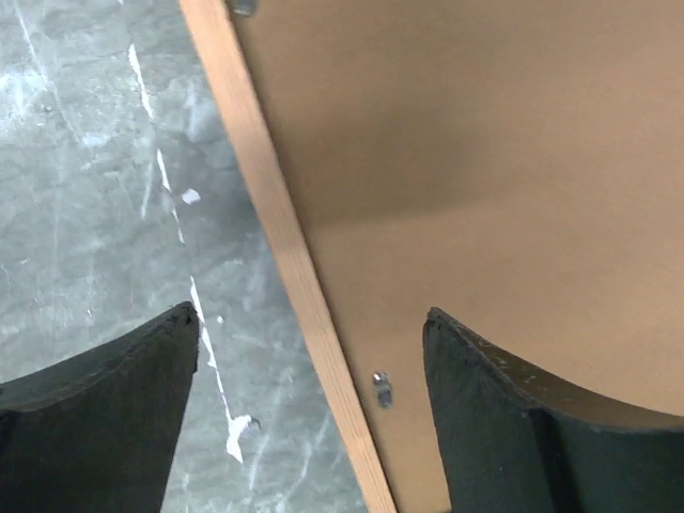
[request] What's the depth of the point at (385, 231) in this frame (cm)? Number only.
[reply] 21.1
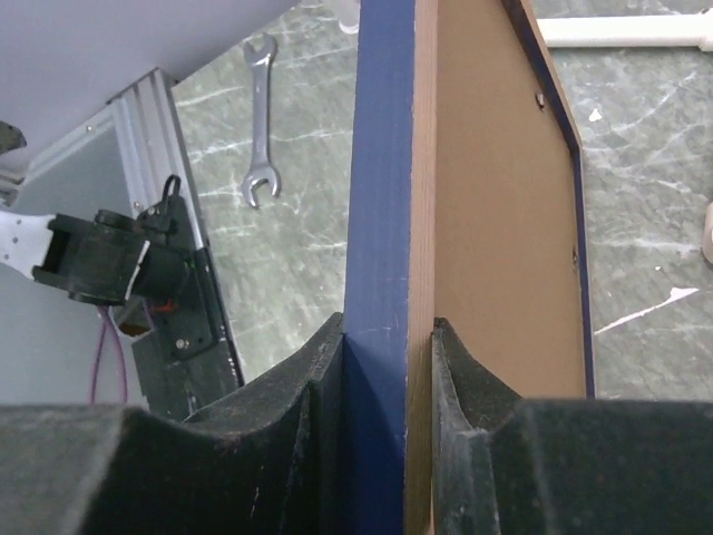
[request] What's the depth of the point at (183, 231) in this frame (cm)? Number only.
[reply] 60.1
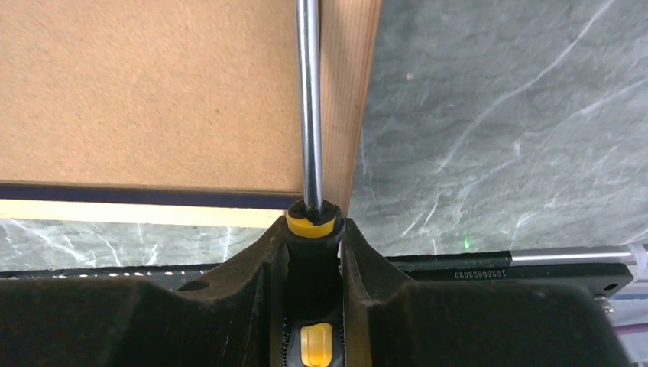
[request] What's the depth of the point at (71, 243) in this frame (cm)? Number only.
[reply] 20.6
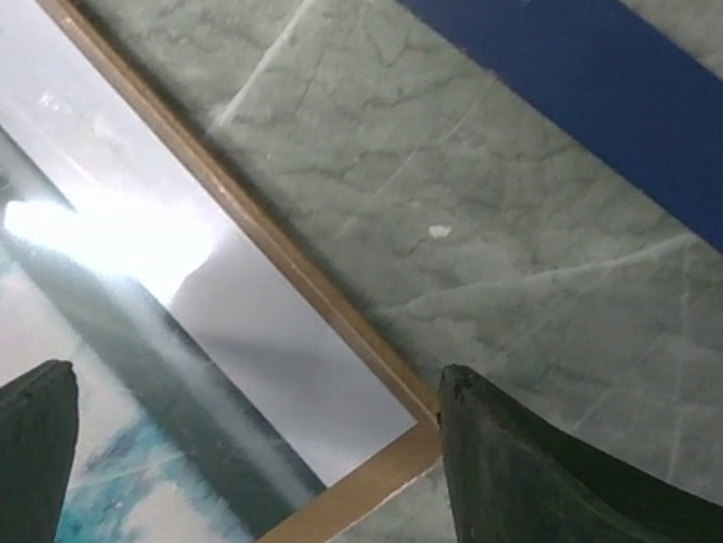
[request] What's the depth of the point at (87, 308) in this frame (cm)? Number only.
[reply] 17.3
